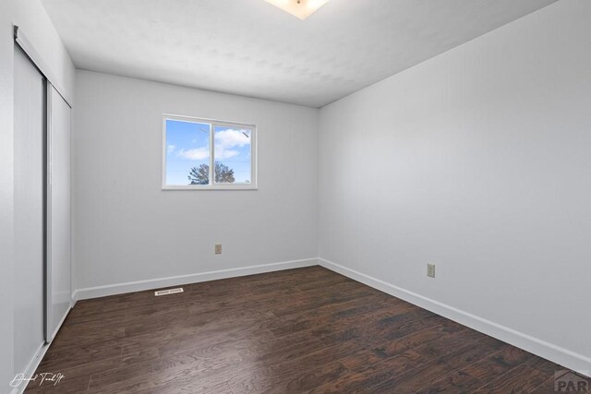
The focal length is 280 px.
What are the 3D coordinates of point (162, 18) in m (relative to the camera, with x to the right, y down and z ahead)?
(-0.98, -1.32, 2.10)

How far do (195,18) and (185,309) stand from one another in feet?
8.30

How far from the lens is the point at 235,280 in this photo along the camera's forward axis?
3641 millimetres

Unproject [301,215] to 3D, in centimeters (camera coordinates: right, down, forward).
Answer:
(9, 28, 433)

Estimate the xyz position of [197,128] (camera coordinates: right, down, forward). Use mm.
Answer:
(-1269, -882, 3660)

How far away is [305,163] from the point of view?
4352mm

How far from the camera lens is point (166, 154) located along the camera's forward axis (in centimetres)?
346

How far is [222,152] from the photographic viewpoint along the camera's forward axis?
150 inches

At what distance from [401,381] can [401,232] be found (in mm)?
1617

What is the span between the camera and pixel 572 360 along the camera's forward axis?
1.83 m

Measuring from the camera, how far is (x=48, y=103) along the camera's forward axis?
207 centimetres

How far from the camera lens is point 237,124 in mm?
3867

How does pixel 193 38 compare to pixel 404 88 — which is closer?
pixel 193 38

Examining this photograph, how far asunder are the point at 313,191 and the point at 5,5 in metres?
3.59

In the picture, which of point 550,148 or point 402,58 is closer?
point 550,148

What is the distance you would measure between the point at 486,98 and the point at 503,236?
1120mm

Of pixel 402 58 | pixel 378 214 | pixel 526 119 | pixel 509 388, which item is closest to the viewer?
pixel 509 388

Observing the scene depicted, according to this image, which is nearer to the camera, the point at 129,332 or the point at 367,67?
the point at 129,332

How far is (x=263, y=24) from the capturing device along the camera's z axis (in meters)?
2.19

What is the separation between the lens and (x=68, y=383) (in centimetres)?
169

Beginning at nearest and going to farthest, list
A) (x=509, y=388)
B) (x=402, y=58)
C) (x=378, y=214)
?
(x=509, y=388) → (x=402, y=58) → (x=378, y=214)

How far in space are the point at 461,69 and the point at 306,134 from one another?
227 cm

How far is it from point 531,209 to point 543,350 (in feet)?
3.20
